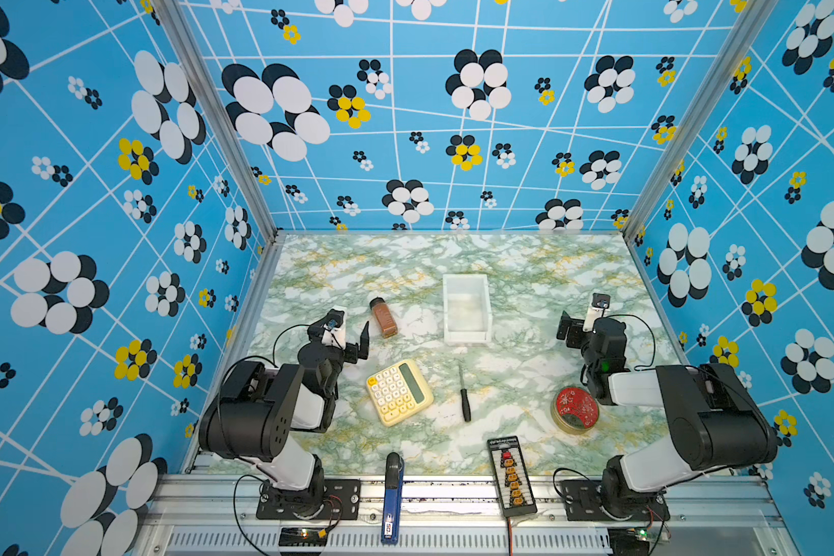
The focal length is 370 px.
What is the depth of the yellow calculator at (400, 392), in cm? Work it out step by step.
Real size ≈ 13.8 cm
Opposite edges: (373, 405), (427, 378)
Size in pixels = sqrt((427 - 373)^2 + (405 - 378)^2) = 60 px
Depth = focal length * real size / size in pixels = 370 * 13.8 / 60 = 85.1 cm
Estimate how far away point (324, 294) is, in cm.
107.8
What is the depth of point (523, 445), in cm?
81.8
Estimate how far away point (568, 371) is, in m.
0.932
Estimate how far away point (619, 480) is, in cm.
66.2
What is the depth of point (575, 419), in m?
0.816
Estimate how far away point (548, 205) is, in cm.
118.9
